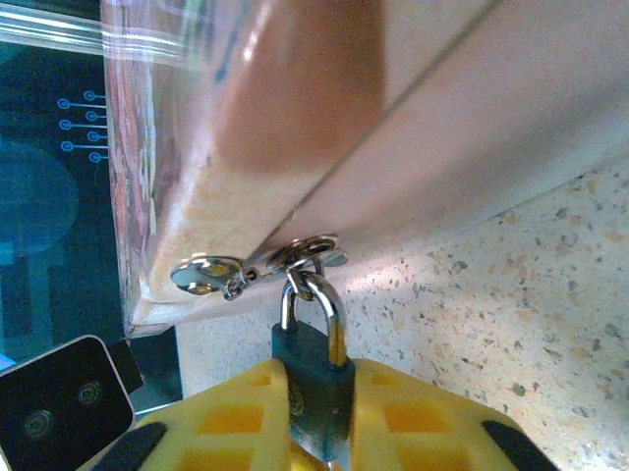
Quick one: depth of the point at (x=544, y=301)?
0.09m

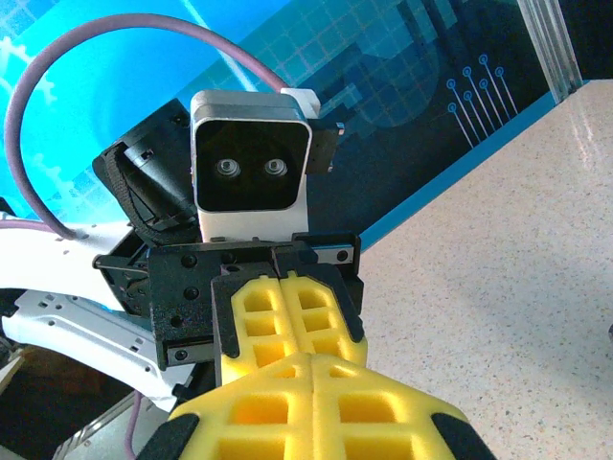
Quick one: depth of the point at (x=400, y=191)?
0.76m

